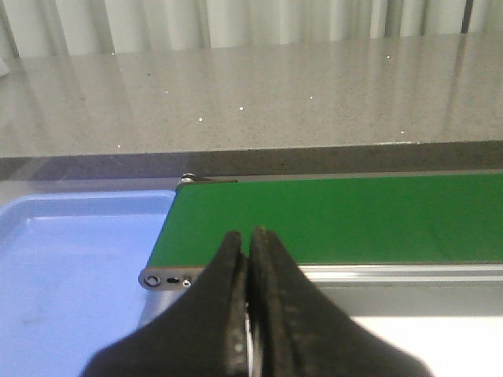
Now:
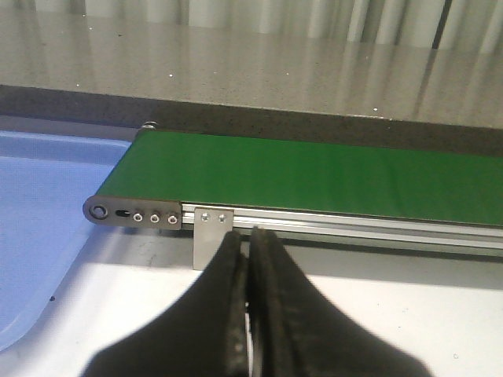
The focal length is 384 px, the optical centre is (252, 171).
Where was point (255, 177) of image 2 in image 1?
[289, 228]
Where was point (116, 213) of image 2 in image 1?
[167, 280]
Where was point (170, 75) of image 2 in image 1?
[200, 118]
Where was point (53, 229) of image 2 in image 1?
[115, 291]
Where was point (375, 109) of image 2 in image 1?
[402, 132]
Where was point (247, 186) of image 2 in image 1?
[283, 240]
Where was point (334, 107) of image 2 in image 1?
[360, 136]
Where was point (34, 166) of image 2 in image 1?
[90, 225]
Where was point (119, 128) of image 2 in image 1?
[160, 180]
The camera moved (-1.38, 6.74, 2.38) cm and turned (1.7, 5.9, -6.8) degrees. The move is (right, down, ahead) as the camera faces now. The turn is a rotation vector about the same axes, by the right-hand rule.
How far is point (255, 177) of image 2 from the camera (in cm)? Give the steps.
In image 1: (289, 228)
Lens distortion: small
With the camera's turn undone = (289, 228) rotated by (-1.7, -5.9, 6.8) degrees = (242, 241)
Disparity in y = 241 − 177 = 64 px
Pixels from centre = 241 − 171 = 70 px
Depth = (focal length × move down − pixels from centre × move ahead) / disparity = (384 × 6.74 − 70 × 2.38) / 64 = (2588.16 − 166.6) / 64 = 2421.56 / 64 = 37.8 cm
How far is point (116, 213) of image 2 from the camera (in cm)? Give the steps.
In image 1: (167, 280)
Lens distortion: small
With the camera's turn undone = (167, 280) rotated by (-1.7, -5.9, 6.8) degrees = (110, 282)
Disparity in y = 282 − 213 = 69 px
Pixels from centre = 282 − 171 = 111 px
Depth = (focal length × move down − pixels from centre × move ahead) / disparity = (384 × 6.74 − 111 × 2.38) / 69 = (2588.16 − 264.18) / 69 = 2323.98 / 69 = 33.7 cm
